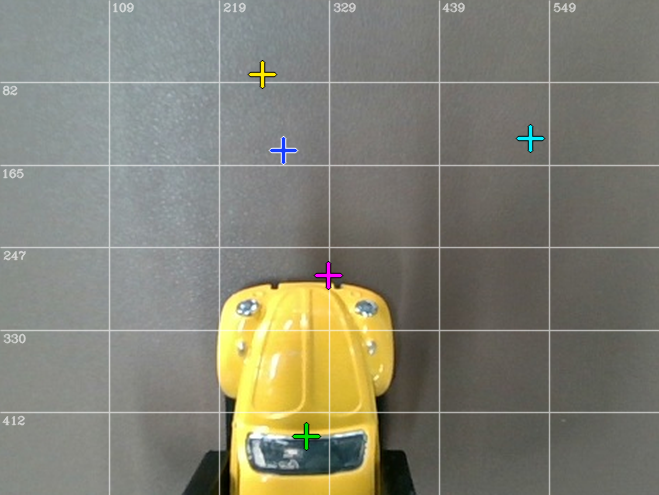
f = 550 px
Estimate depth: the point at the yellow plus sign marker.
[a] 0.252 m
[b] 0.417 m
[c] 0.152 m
c
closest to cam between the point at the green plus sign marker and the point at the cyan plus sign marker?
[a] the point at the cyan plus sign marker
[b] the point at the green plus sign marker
b
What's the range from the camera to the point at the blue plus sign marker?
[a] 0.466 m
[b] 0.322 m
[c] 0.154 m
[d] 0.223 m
c
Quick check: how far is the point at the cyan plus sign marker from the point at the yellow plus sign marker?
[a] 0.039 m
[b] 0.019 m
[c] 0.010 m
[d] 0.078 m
d
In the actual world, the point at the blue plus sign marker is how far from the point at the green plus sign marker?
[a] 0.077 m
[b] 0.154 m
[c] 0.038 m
a
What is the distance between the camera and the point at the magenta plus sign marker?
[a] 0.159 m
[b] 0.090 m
a
